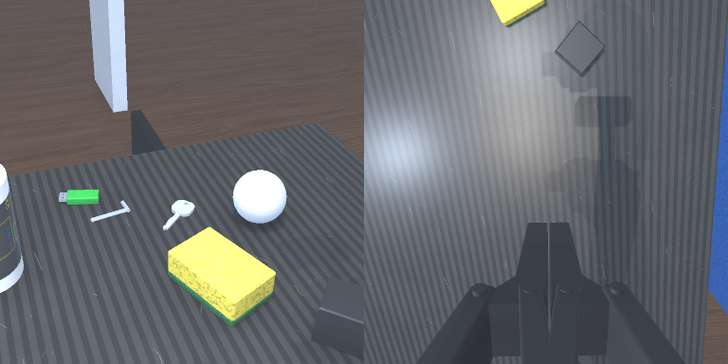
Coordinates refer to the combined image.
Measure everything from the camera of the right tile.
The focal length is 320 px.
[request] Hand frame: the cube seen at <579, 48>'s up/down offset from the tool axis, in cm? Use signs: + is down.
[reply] -9.8
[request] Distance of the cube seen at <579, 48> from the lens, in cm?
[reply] 37.1
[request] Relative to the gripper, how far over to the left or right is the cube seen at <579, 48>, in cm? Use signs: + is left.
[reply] -3.7
